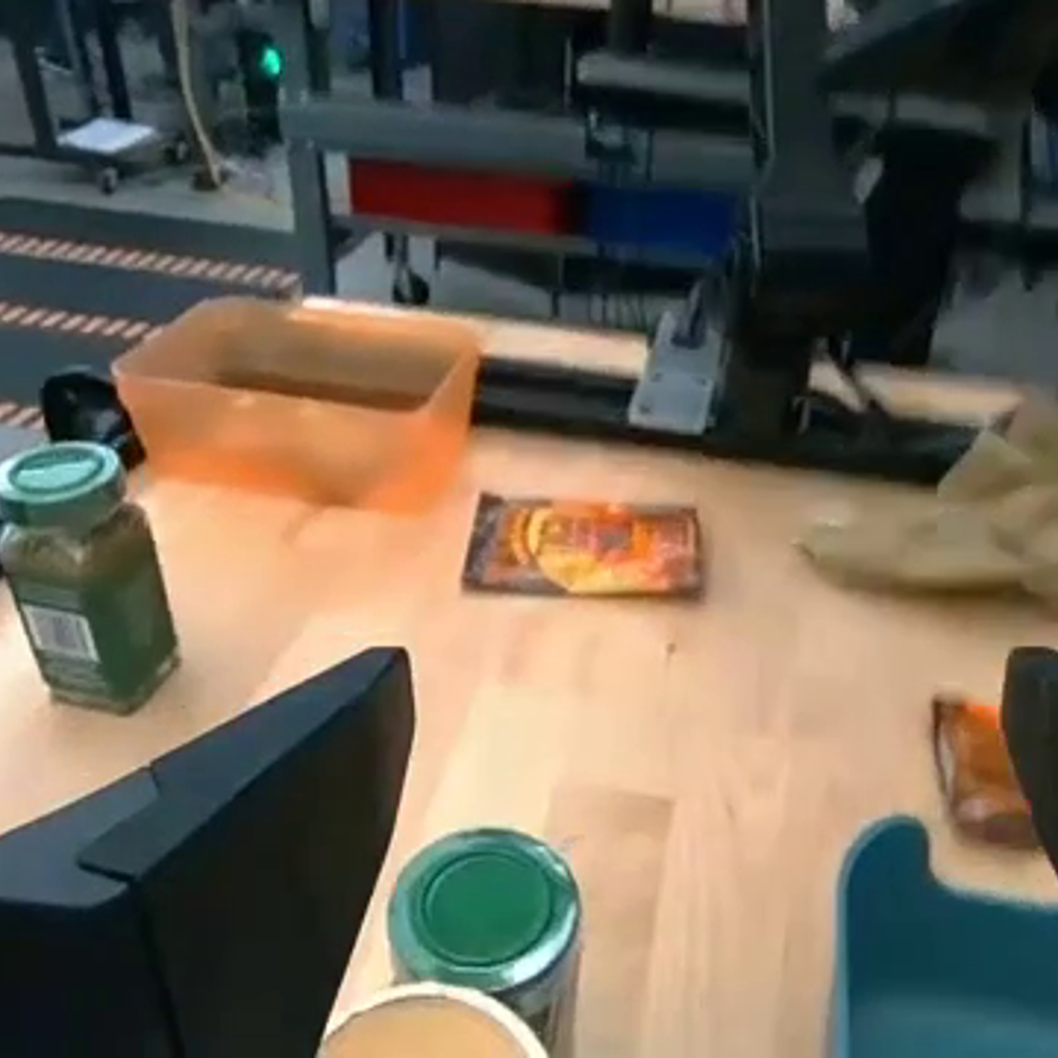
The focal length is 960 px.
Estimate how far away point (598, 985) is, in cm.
31.8
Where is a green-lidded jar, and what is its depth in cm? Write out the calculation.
Position in the image: (74, 548)
Opposite edges: (42, 449), (129, 708)
Apparent size = sqrt((129 - 42)^2 + (708 - 449)^2) = 273 px
Actual size ≈ 11.2 cm
Distance = focal length * actual size / apparent size = 960 * 11.2 / 273 = 39.4 cm
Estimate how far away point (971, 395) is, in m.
0.707
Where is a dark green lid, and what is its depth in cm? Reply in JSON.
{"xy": [57, 486], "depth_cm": 35.4}
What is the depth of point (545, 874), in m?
0.229
